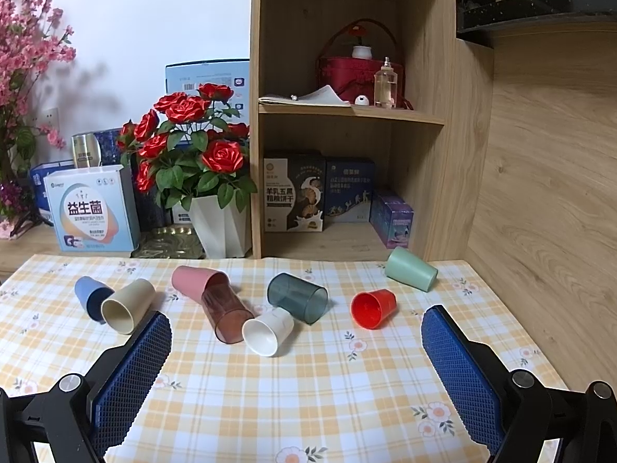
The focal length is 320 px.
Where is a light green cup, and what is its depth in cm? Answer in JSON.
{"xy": [404, 267], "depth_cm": 66.7}
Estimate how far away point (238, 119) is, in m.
0.879
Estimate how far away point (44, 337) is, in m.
0.462
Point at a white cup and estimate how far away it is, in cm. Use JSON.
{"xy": [265, 333], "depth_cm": 50.0}
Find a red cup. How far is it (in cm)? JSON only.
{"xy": [369, 307], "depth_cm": 58.0}
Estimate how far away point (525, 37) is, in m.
0.453
